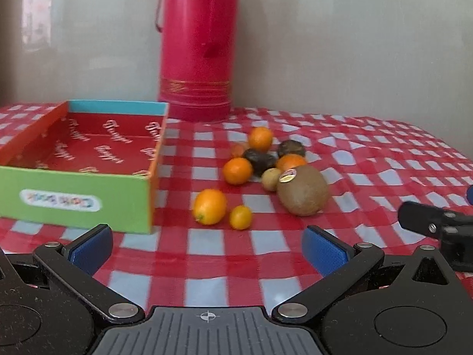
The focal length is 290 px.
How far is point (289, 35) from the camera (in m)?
0.62
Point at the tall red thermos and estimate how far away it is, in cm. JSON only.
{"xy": [196, 30], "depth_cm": 46.3}
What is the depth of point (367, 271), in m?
0.07
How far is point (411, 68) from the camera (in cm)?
64.2
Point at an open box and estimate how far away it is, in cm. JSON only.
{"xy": [73, 199], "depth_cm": 22.2}
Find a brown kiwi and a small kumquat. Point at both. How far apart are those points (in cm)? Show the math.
Brown kiwi: pixel (303, 195), depth ≈ 27.1 cm
Small kumquat: pixel (241, 217), depth ≈ 25.5 cm
Difference across the image ≈ 6.6 cm
Depth difference = 27.1 - 25.5 = 1.6 cm
Total distance = √(difference across the image² + depth difference²) = √(6.6² + 1.6²) = 6.8 cm
